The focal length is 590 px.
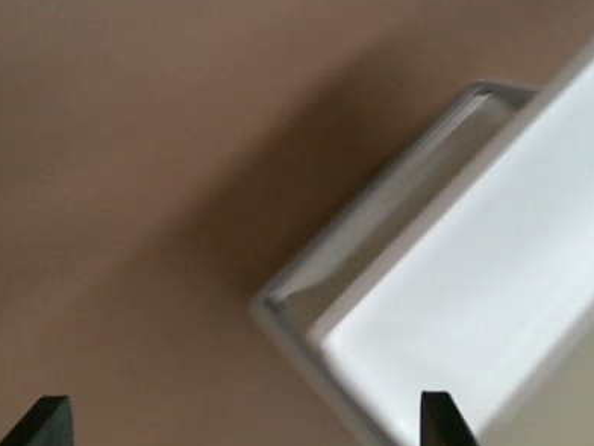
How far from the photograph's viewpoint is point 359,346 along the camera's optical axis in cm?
25.3

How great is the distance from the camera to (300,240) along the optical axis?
0.495 metres

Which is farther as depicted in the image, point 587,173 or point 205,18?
point 205,18

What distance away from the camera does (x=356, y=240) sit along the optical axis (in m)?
0.486

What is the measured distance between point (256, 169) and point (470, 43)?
0.224m

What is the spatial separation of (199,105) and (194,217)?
0.277ft

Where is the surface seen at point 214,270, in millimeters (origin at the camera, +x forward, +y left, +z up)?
(464, 65, -37)

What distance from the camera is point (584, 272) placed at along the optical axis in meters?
0.330

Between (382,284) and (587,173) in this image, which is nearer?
(382,284)

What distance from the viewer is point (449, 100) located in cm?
51.8

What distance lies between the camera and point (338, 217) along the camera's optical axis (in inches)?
19.49

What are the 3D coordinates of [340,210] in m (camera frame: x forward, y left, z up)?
(0.504, -0.037, 0.012)

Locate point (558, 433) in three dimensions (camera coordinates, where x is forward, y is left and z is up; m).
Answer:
(0.306, -0.132, -0.106)

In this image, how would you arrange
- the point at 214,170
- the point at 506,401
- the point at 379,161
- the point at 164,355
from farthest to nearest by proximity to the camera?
the point at 379,161, the point at 164,355, the point at 214,170, the point at 506,401

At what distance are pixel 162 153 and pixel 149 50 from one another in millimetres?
72

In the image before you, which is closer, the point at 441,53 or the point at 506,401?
the point at 506,401

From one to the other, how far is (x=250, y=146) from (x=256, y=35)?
0.082m

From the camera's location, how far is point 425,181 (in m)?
0.494

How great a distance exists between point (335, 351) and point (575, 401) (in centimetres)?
15.0

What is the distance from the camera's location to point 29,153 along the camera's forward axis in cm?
36.6

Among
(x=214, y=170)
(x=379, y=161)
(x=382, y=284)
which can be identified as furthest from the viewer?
(x=379, y=161)

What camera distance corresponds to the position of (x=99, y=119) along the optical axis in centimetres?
37.9

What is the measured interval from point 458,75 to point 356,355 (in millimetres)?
340
